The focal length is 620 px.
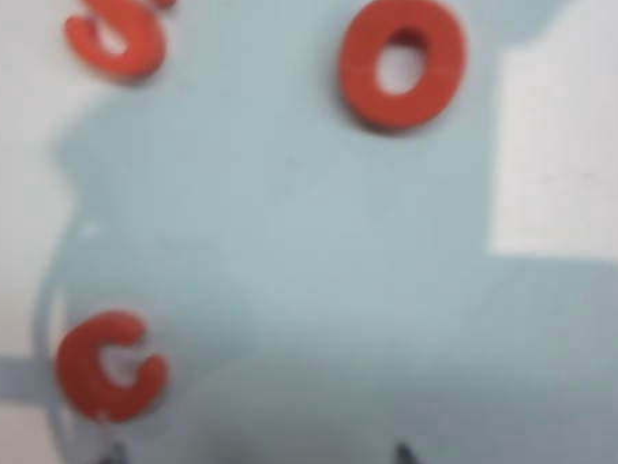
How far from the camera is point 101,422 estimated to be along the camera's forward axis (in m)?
0.14

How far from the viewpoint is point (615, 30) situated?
4.51 inches

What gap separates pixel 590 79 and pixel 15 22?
0.12m

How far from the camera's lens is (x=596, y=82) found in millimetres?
117

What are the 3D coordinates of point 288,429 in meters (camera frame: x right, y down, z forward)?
(-0.005, 0.043, 0.138)

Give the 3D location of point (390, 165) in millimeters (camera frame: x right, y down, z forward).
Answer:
(16, -13, 124)

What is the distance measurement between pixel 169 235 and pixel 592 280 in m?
0.09

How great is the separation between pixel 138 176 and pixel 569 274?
91mm

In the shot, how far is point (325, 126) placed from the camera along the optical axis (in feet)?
0.41

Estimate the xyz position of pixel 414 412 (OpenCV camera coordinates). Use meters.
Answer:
(0.023, 0.039, 0.134)

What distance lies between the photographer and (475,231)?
0.411 ft

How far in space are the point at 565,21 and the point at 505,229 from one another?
1.61 inches

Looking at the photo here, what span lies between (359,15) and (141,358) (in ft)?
0.28

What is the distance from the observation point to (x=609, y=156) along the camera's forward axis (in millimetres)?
119

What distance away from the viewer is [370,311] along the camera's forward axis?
0.13m

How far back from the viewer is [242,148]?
0.13 meters

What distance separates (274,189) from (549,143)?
0.06 meters

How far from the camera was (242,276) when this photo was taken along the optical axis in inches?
5.22
